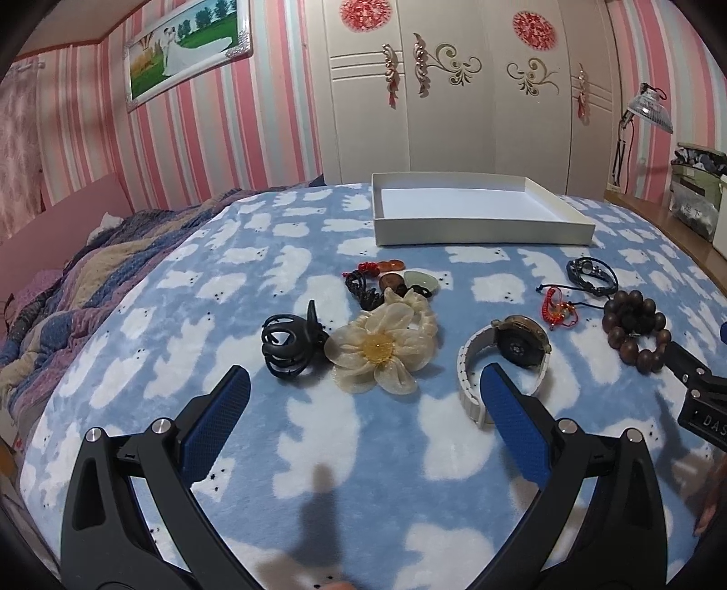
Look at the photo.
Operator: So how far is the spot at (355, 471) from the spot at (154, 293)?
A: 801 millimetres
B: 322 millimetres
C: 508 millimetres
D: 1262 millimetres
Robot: B
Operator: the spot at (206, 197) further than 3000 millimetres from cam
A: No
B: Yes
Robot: A
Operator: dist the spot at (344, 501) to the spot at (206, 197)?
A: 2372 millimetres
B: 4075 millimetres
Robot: A
